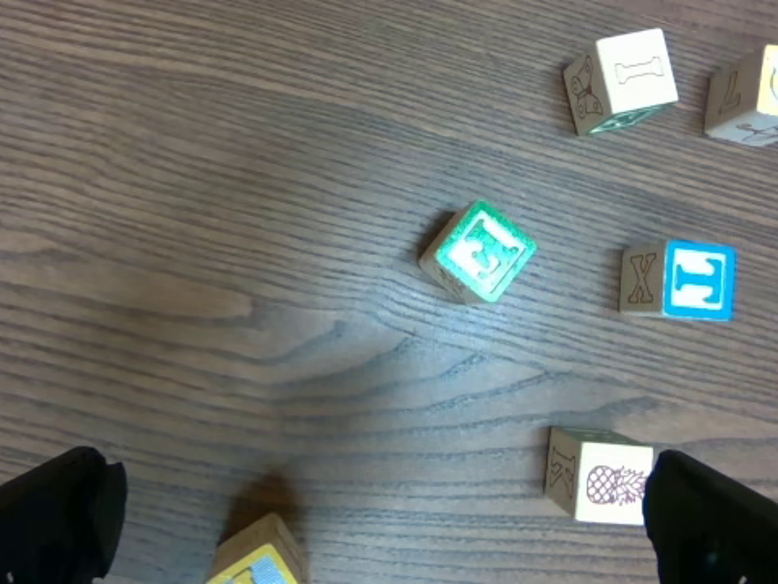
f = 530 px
What's the forward offset of the blue-faced cube seen at 676,273 from the fingertips along the tool axis?
=> 12.2 cm
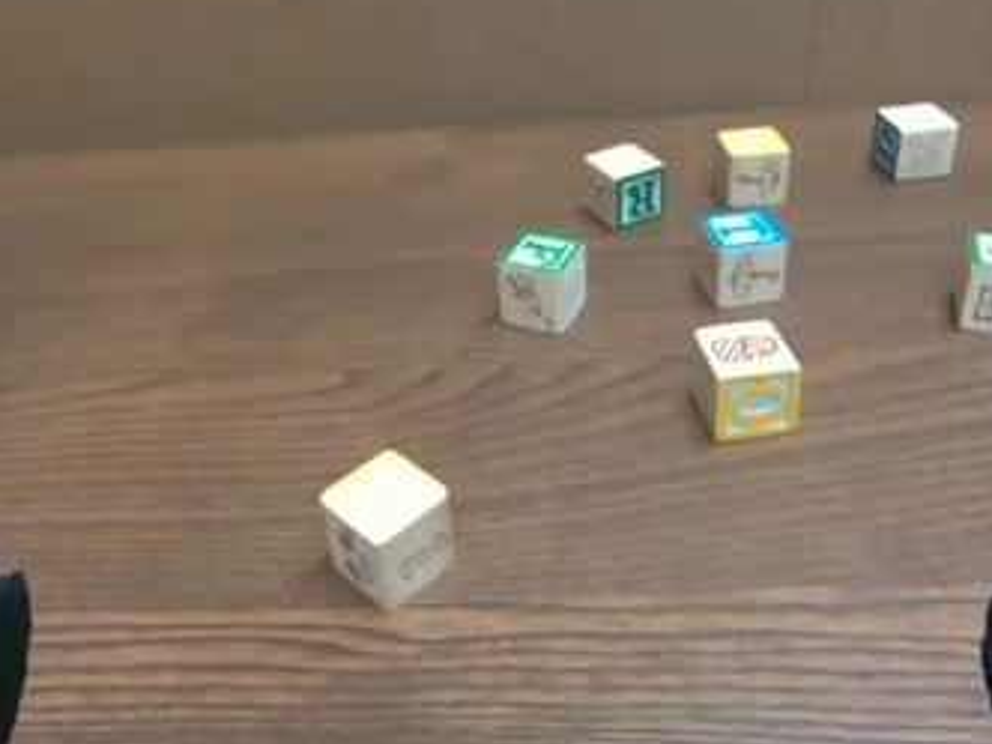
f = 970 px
What's the forward offset of the cream cube seen at 386,506 from the fingertips along the tool axis?
=> 16.2 cm
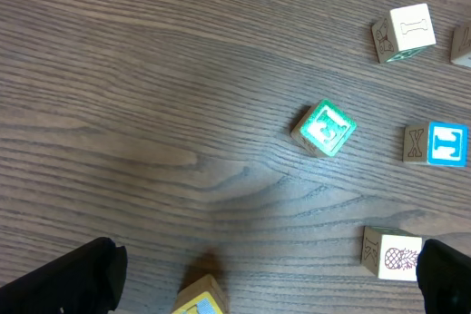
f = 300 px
What's the forward offset of the green-faced cube seen at 324,129 from the fingertips along the tool axis?
=> 11.7 cm
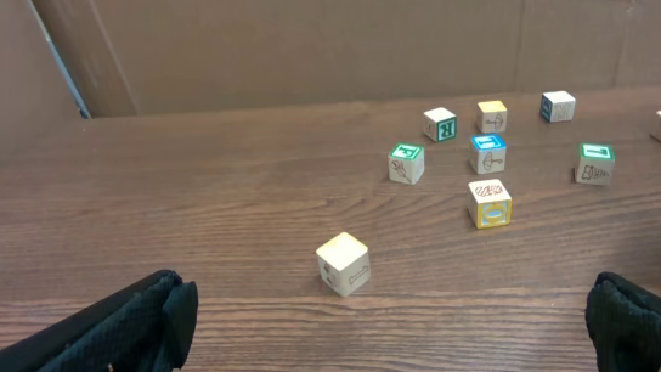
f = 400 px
What's the forward offset of the cream cube seen at 343,254 from the fingertips along the tool axis?
=> 16.3 cm
